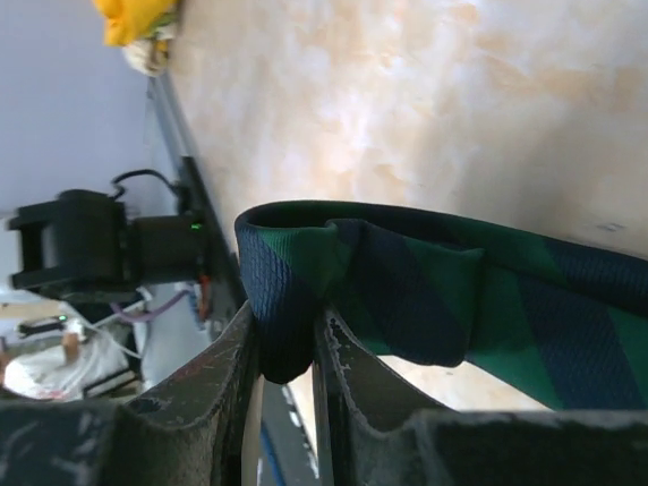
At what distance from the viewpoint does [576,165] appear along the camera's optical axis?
0.455 ft

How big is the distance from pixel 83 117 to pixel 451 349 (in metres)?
0.647

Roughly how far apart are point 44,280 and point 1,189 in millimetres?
410

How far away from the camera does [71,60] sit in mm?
586

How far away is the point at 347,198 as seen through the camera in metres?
0.246

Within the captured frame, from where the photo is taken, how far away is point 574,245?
0.445 ft

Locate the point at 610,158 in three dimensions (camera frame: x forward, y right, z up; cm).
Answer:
(13.0, 7.5, 2.2)

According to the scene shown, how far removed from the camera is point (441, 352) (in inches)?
5.77

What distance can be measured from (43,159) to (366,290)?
67.2 centimetres

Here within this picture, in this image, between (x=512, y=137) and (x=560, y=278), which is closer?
(x=560, y=278)

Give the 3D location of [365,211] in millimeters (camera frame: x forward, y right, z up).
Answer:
(155, 13, 10)

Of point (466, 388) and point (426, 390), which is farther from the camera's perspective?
point (426, 390)

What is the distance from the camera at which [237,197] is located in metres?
0.390

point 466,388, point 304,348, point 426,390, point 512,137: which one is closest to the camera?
point 304,348

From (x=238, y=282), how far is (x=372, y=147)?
0.699ft

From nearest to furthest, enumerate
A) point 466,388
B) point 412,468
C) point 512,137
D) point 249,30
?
point 412,468
point 512,137
point 466,388
point 249,30

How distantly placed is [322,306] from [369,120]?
12.0 centimetres

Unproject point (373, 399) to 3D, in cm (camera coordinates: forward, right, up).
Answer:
(7.8, 0.8, -2.5)

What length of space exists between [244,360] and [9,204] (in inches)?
29.37

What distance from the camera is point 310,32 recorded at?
264mm

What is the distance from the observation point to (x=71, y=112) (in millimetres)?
632

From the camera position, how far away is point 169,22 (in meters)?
0.488

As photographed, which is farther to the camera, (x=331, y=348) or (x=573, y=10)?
(x=573, y=10)
